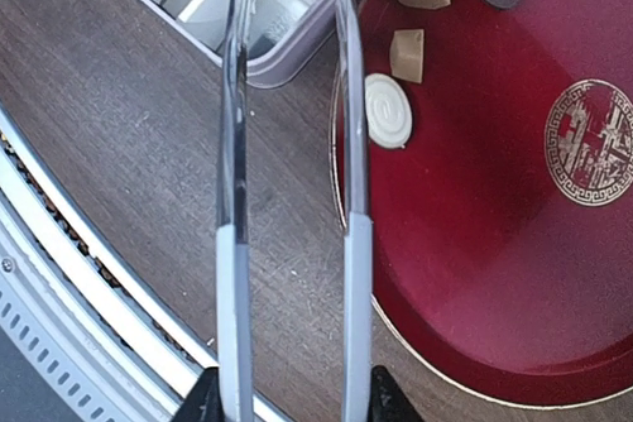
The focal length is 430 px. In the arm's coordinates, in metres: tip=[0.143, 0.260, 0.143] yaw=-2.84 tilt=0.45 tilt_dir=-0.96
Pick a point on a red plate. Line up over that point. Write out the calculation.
Red plate: pixel (485, 273)
Spot straight below the gripper: (330, 261)
Gap right in the picture ≈ 0.085 m
Gap up in the picture ≈ -0.009 m
Picture right, in the arm's axes = (cos(yaw), sin(yaw)) = (cos(-2.84), sin(-2.84)) = (-0.955, -0.297)
Picture up, in the arm's axes = (-sin(yaw), cos(yaw)) = (0.297, -0.955)
Move = gap right × picture right + gap up × picture up = 0.085 × (-0.955, -0.297) + (-0.009) × (0.297, -0.955) = (-0.084, -0.017) m
Goal = tip + move = (0.143, 0.260) + (-0.084, -0.017) = (0.059, 0.243) m
Length of the move = √((-0.084)² + (-0.017)²) = 0.086 m
Lined up before moving (within 0.02 m)? 0.086 ≥ 0.02, so no
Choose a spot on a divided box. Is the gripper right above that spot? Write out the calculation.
Divided box: pixel (271, 65)
Spot straight below the gripper: (330, 261)
Gap right in the picture ≈ -0.020 m
Gap up in the picture ≈ 0.094 m
Picture right, in the arm's axes = (cos(yaw), sin(yaw)) = (cos(-2.84), sin(-2.84)) = (-0.955, -0.297)
Picture up, in the arm's axes = (-sin(yaw), cos(yaw)) = (0.297, -0.955)
Move = gap right × picture right + gap up × picture up = -0.020 × (-0.955, -0.297) + 0.094 × (0.297, -0.955) = (0.047, -0.084) m
Goal = tip + move = (0.143, 0.260) + (0.047, -0.084) = (0.190, 0.176) m
Length of the move = √(0.047² + (-0.084)²) = 0.096 m
Lined up (within 0.02 m)? 0.096 ≥ 0.02, so no
